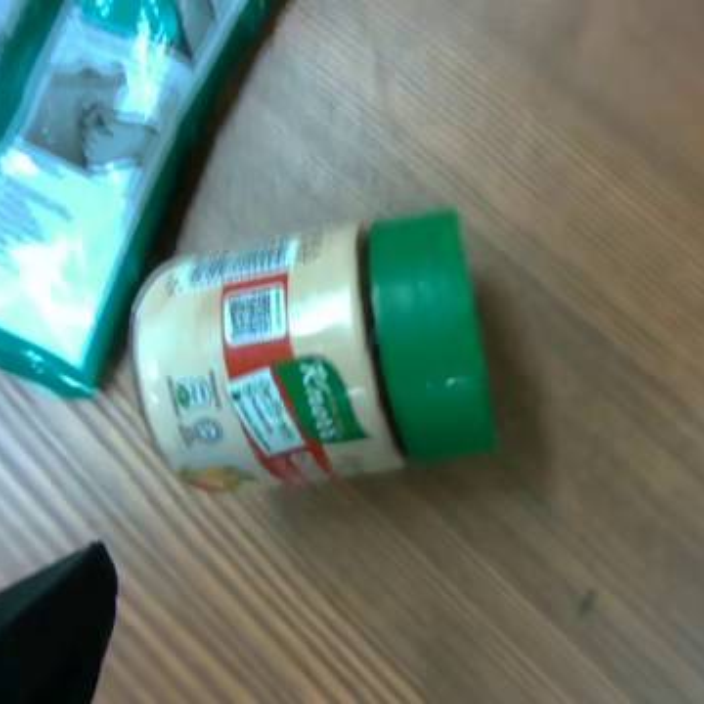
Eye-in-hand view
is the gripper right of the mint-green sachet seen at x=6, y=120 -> yes
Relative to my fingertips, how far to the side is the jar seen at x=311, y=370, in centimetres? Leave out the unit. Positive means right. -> -2.6
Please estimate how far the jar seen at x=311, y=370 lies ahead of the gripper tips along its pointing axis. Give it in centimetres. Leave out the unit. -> 6.1
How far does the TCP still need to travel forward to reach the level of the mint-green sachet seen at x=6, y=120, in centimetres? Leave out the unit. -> 15.9
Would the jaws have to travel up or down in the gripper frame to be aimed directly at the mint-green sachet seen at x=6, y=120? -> up
